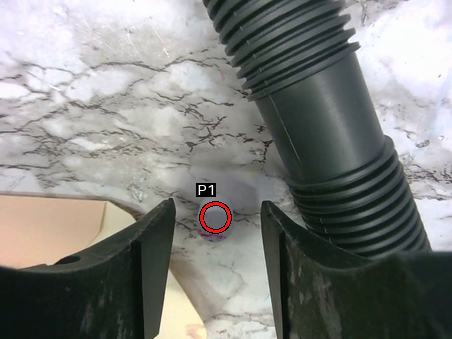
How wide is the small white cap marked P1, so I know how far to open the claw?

approx. 19mm

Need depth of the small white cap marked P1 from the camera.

approx. 144mm

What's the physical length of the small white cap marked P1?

approx. 27mm

